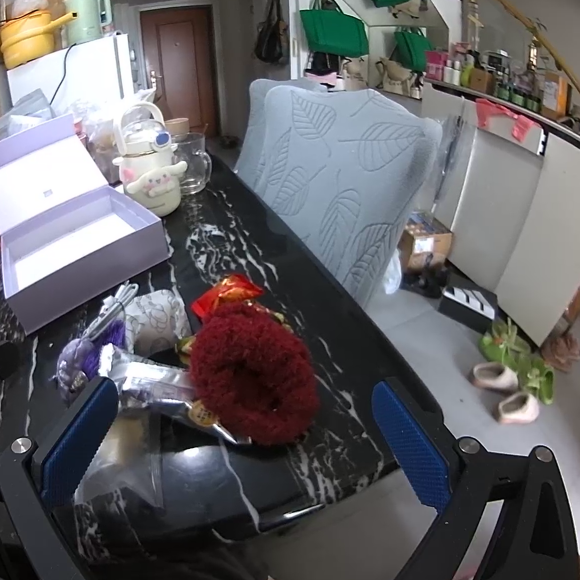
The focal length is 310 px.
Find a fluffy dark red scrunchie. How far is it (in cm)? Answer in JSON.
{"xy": [252, 377], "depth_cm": 20.4}
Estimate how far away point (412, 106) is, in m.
1.707
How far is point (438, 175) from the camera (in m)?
1.330
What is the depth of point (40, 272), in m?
0.399
